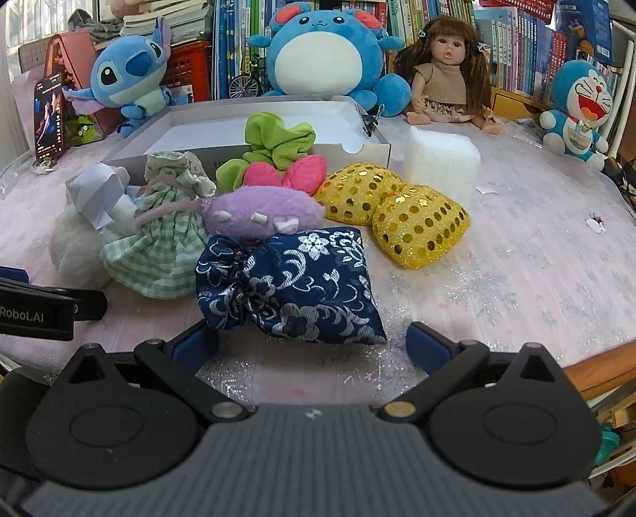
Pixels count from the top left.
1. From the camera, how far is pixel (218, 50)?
0.476 m
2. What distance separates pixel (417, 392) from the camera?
0.063 m
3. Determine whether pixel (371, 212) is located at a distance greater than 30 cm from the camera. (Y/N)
N
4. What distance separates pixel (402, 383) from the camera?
0.129 m
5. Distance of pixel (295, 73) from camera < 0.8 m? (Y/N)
Y
